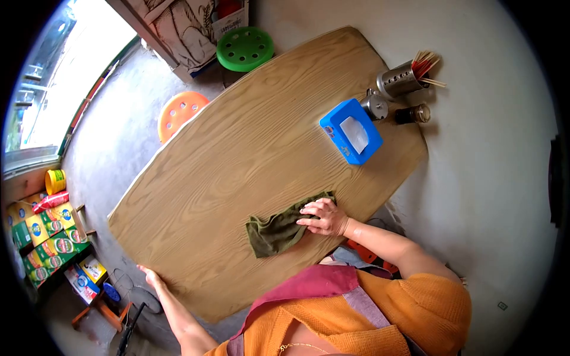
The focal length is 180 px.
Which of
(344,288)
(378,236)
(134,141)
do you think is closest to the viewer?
(344,288)

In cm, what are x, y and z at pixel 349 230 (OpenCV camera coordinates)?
(19.5, 14.5, 50.1)

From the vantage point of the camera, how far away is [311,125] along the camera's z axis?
493 millimetres

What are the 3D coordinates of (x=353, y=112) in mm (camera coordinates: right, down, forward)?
(184, -179, 429)

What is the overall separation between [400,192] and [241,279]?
3.379 ft

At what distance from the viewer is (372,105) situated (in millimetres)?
447

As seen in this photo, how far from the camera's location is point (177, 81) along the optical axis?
0.975m

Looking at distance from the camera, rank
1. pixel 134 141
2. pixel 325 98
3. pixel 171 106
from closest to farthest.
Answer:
pixel 325 98 → pixel 171 106 → pixel 134 141

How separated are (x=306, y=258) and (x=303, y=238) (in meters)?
0.082

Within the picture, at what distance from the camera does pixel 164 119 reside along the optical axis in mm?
676

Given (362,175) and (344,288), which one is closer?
(344,288)

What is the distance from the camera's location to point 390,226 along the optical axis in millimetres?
1406

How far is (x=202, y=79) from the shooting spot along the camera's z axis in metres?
1.002

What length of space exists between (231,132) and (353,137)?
32.1 centimetres

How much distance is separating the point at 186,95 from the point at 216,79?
446 mm

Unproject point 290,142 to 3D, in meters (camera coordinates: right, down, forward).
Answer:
(0.021, -0.105, 0.489)

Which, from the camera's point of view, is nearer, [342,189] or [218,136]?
[218,136]

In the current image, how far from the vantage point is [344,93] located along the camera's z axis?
0.489 m

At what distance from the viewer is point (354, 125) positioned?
0.445 metres

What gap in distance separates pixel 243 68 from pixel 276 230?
2.271 ft

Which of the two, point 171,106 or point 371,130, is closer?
point 371,130

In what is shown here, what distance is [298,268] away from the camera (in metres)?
0.561

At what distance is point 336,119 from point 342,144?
7.1cm
